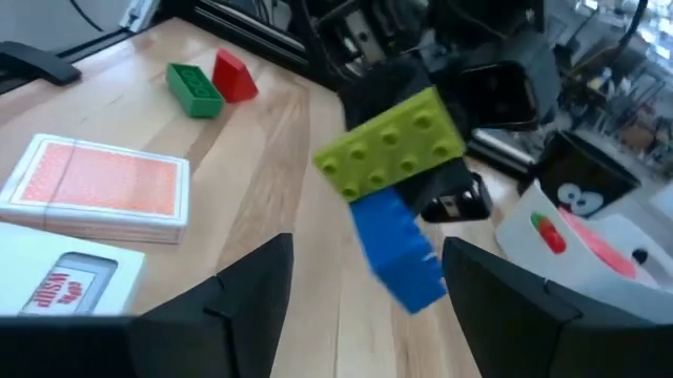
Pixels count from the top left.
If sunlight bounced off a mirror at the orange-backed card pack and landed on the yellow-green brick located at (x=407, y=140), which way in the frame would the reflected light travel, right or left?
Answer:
right
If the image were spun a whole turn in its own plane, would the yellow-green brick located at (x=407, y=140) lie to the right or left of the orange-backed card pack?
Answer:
right
